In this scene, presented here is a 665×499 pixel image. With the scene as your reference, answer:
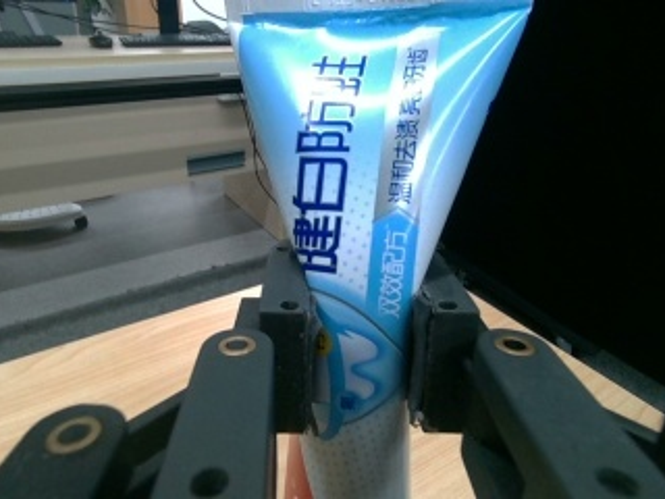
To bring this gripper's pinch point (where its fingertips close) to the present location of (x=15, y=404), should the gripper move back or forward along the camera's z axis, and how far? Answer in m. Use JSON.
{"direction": "forward", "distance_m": 0.243}

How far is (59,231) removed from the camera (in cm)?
184.7

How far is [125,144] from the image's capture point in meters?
1.383

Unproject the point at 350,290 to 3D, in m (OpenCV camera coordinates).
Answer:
(0.003, 0.007, 0.083)

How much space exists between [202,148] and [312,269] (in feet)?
5.107

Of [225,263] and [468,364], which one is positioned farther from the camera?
[225,263]

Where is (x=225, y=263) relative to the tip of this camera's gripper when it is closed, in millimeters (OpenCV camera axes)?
(-416, 44, 1603)

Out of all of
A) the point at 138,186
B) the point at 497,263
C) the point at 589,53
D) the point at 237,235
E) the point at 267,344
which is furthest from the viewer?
the point at 237,235

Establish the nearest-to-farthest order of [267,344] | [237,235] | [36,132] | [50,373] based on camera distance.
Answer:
[267,344]
[50,373]
[36,132]
[237,235]

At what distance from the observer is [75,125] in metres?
1.275

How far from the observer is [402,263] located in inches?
3.23

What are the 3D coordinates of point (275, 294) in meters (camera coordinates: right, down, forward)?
(-0.010, 0.008, 0.080)

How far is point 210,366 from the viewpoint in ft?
0.211

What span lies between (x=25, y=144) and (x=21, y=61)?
10.51 inches

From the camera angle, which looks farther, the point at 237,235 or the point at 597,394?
the point at 237,235

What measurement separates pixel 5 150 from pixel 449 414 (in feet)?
4.898

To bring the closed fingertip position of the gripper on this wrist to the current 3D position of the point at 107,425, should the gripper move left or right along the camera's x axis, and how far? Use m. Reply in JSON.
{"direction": "left", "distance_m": 0.031}

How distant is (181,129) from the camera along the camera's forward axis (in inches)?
57.56

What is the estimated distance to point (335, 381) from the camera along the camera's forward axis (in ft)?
0.280

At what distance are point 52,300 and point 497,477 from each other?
5.511 ft

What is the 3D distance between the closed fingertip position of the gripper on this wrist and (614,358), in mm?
744

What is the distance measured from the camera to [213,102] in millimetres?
1475

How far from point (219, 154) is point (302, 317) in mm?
1595

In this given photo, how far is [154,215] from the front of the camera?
2.031m

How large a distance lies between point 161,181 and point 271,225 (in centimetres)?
55.0

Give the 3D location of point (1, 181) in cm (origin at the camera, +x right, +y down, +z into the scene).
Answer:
(-95.4, -19.5, 123.1)

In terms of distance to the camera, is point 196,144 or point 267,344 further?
point 196,144
